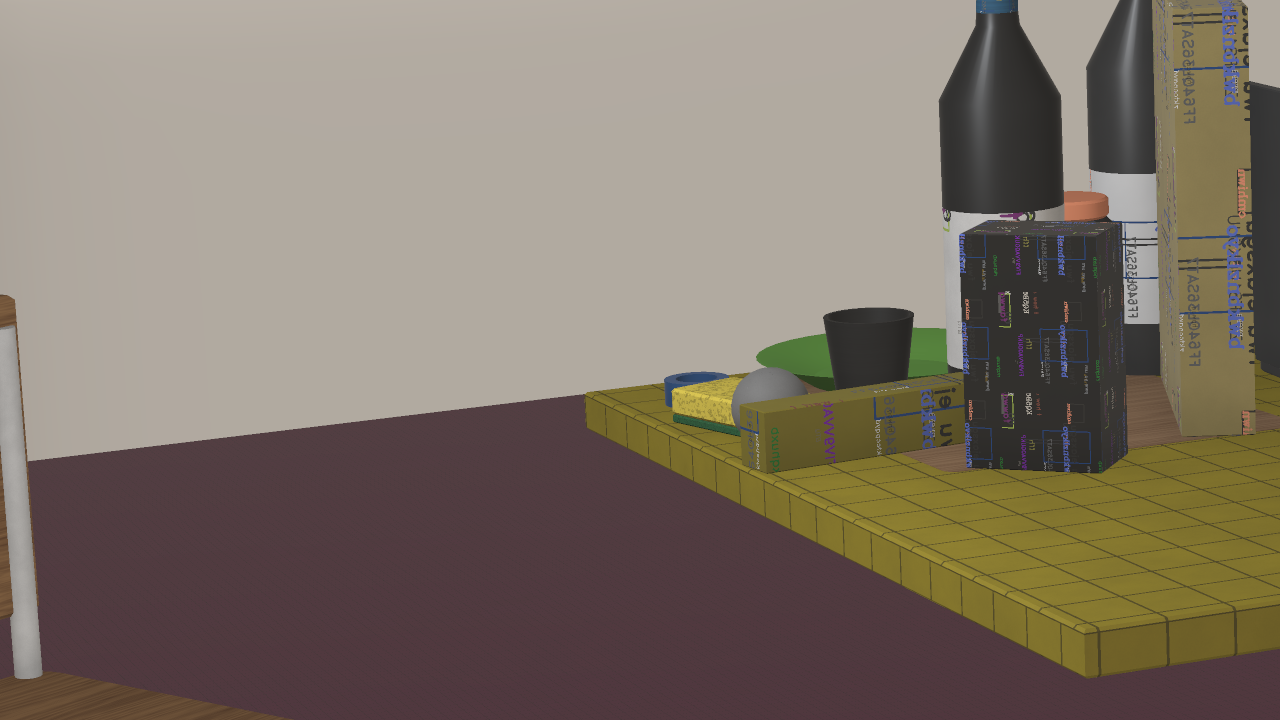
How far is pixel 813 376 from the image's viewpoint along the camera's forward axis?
9.547 feet

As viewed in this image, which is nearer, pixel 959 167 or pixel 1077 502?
pixel 1077 502

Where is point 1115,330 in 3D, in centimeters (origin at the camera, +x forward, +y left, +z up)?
(264.8, -32.4, 2.0)

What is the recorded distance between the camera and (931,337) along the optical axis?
306.7 cm

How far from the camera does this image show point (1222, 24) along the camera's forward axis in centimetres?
267.6

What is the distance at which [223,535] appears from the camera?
6.576 m

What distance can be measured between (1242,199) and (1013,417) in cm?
22.8

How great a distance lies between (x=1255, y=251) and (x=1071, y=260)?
0.357 m

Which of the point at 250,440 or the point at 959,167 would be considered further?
the point at 250,440

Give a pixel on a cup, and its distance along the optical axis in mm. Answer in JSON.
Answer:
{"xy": [869, 345], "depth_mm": 2811}

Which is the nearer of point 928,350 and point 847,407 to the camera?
point 847,407

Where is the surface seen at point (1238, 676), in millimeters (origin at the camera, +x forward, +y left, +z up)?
(5416, -835, -441)

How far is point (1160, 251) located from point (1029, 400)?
305 mm

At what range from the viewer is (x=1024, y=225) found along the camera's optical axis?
266.1 cm

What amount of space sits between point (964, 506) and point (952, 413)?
0.193 m

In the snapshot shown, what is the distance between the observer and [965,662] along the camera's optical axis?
5.557m

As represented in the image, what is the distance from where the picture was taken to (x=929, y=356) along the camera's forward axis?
3.043 metres

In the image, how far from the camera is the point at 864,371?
281.8cm
